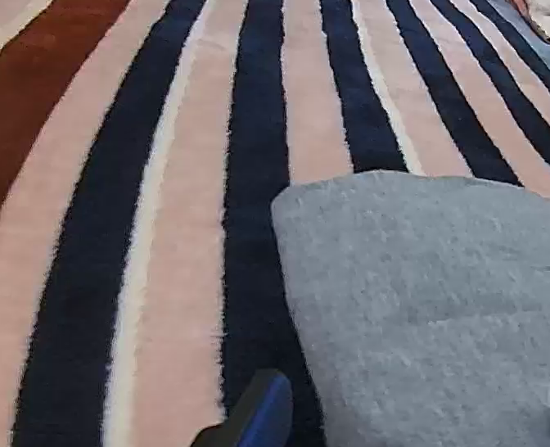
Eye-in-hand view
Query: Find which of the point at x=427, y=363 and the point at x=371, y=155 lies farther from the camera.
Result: point at x=371, y=155
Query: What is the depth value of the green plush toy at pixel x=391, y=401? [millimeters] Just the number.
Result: not in frame
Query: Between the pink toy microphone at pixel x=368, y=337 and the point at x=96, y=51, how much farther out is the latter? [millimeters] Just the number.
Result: not visible
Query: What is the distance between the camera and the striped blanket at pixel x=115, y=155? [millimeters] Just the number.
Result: 245
